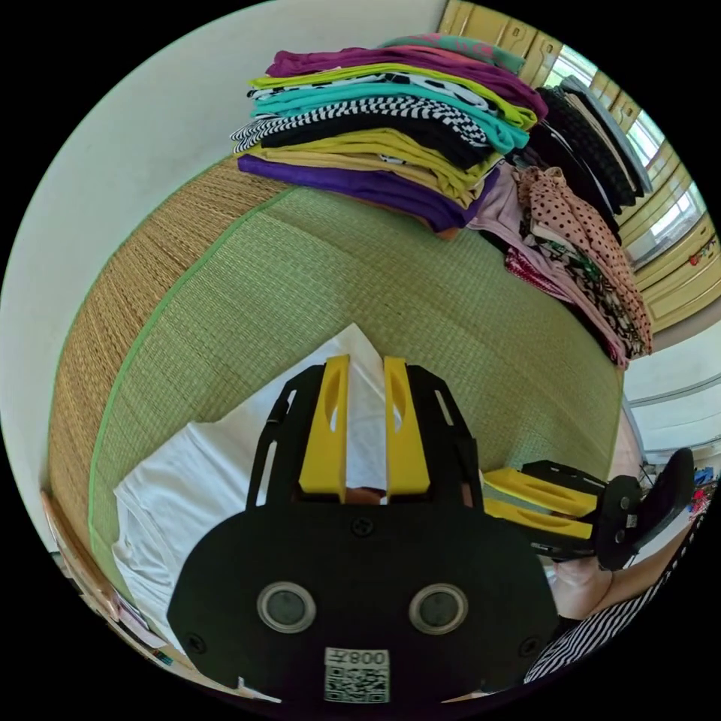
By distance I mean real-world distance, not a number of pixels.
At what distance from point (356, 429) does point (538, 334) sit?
35.2 centimetres

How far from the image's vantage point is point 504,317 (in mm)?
295

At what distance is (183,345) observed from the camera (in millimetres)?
236

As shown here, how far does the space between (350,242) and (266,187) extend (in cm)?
24.2

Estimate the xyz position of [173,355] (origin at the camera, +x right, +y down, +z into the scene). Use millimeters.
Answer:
(-274, -17, 231)

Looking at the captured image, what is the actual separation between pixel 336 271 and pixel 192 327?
22.4 cm

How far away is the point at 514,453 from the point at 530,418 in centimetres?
6.3

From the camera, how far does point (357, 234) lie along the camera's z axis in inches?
11.58

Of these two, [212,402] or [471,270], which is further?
[471,270]

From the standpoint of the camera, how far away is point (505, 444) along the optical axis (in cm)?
25.6

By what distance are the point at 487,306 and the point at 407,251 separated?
0.505ft

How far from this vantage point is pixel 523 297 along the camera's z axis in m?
0.310

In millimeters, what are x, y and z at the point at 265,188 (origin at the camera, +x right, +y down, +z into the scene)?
(-193, -357, 301)

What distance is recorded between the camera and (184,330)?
23.9cm

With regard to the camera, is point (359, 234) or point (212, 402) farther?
point (359, 234)

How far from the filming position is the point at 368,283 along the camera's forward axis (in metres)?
0.279

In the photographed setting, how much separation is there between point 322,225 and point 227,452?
0.355 metres

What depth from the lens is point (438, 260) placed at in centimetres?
30.1

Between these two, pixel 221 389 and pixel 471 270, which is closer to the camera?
pixel 221 389

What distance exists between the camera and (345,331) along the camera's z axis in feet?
0.861

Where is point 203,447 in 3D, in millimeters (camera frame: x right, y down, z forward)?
(-202, 101, 213)
